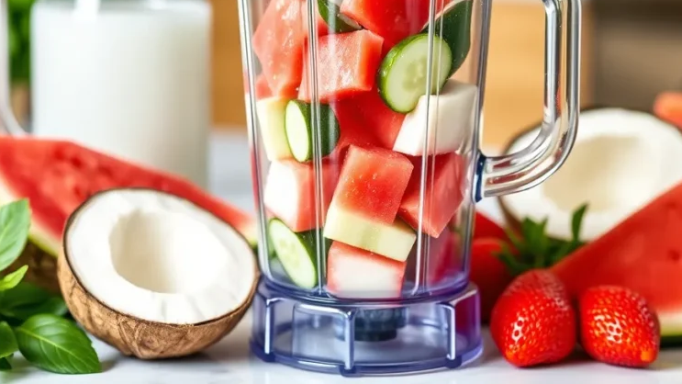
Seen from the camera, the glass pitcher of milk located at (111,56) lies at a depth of 1085 millimeters.
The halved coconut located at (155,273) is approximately 89 millimeters in width.
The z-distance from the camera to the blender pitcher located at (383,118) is 812 millimeters.
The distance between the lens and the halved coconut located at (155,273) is 872 millimeters.
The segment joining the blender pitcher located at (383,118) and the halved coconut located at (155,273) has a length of 144 millimeters.
